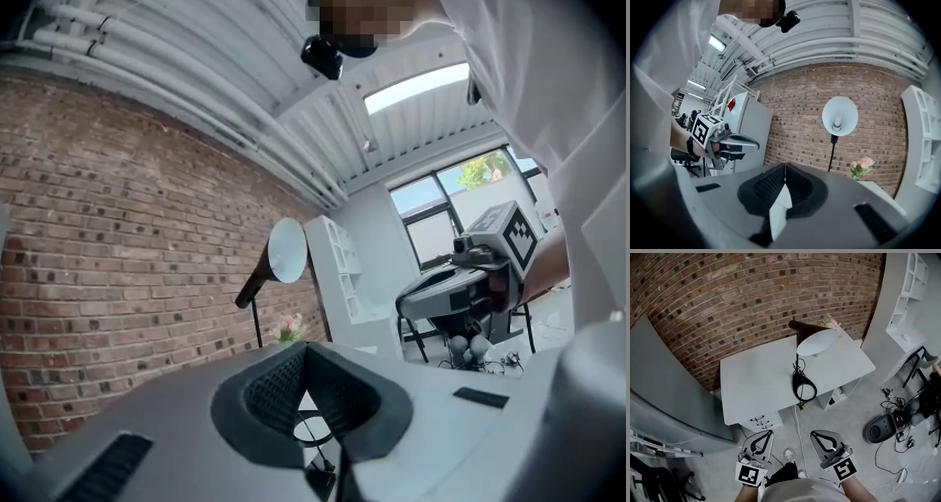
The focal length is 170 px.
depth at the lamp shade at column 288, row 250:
1.3 feet
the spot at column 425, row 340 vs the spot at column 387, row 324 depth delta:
2.2 feet
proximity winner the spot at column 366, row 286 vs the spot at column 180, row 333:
the spot at column 180, row 333
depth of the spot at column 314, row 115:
5.3 feet
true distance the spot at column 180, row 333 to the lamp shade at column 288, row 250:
2.2 feet
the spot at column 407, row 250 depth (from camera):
8.1 feet
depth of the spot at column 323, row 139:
6.4 feet
